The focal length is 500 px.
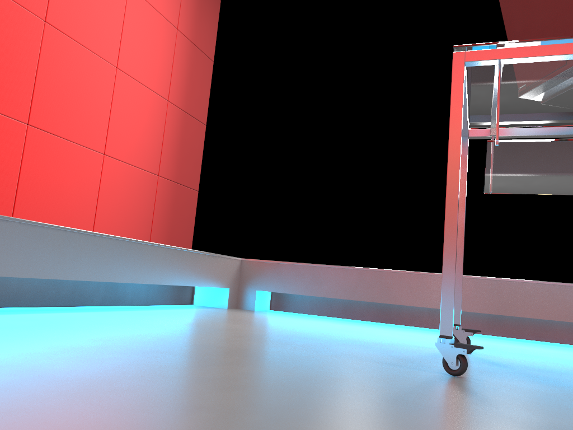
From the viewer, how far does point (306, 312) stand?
8.43 ft

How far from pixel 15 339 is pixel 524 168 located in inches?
46.0

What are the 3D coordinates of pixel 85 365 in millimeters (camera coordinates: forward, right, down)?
(744, -301, 226)

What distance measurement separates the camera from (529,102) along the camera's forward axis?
1.33 meters

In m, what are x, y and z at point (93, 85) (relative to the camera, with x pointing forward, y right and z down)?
(2.62, -1.02, -0.68)

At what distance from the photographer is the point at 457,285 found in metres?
1.49

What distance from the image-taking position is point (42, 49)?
7.57ft

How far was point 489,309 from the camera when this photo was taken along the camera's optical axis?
6.83 feet

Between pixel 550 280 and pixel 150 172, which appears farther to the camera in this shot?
pixel 150 172

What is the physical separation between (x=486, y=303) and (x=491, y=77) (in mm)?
1187

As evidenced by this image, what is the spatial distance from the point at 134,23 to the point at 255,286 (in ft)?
5.58

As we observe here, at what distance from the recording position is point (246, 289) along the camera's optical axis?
8.17 feet

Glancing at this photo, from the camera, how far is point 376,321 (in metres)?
2.43

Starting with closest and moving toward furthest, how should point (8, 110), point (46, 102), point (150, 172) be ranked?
1. point (8, 110)
2. point (46, 102)
3. point (150, 172)

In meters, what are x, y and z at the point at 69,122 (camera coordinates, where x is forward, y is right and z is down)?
(2.47, -1.08, -0.46)

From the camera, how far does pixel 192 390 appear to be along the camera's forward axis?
25.6 inches

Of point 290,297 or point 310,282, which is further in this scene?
point 290,297

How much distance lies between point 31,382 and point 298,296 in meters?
2.03

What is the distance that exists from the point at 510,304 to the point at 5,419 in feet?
6.55

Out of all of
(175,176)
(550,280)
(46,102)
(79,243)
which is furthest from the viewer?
(175,176)

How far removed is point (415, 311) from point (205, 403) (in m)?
1.94

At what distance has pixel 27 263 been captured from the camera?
4.36 feet

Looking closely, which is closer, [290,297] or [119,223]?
[290,297]
